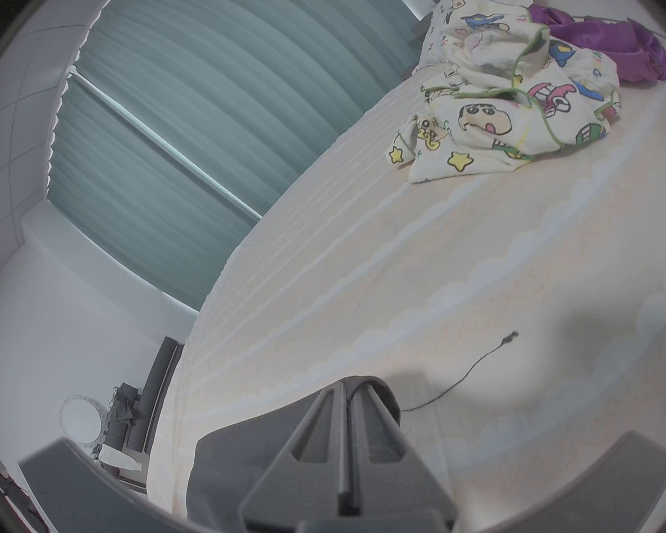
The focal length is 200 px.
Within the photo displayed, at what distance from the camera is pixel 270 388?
186mm

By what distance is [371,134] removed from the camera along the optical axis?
50.8 cm

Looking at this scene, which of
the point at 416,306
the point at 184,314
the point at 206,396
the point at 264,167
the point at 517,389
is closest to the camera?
the point at 517,389

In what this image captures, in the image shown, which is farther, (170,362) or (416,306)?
(170,362)

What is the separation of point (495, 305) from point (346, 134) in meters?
0.998

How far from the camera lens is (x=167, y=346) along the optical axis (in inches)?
67.01

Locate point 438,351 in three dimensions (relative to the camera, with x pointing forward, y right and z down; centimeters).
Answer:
(9.8, 5.7, 4.6)

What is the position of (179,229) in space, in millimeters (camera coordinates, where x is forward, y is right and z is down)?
(1584, -1382, -345)

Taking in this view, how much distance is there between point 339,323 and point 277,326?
0.370ft

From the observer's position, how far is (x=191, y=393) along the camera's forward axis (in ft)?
1.267

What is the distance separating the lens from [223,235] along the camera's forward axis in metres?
1.665

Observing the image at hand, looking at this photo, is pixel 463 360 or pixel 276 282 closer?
pixel 463 360

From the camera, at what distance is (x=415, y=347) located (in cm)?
11.0

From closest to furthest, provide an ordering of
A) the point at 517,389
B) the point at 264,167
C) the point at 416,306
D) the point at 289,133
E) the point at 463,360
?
the point at 517,389 < the point at 463,360 < the point at 416,306 < the point at 289,133 < the point at 264,167

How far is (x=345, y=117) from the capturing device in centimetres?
117.2

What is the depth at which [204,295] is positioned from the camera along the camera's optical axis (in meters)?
2.079

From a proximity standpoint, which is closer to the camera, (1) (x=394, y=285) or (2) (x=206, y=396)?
(1) (x=394, y=285)

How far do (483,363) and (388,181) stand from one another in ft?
0.783

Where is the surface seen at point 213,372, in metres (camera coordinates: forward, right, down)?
(0.345, -0.242, 0.208)

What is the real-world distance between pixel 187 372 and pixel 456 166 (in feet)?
2.701

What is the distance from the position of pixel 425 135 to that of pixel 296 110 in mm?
1324

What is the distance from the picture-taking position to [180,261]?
178.7 cm

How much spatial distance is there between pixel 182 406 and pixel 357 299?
1.910ft
